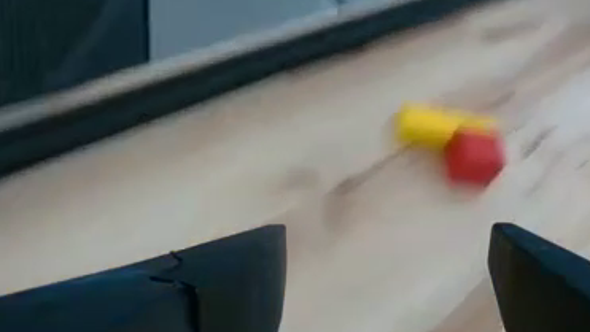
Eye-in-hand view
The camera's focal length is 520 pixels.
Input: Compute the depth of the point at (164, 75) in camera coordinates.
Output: 34.1 centimeters.
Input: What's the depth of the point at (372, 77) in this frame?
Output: 40.0 centimeters.
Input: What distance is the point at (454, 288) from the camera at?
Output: 30.5 centimeters.
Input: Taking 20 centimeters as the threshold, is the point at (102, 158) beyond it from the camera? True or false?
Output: True.
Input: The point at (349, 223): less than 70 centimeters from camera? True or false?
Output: True.
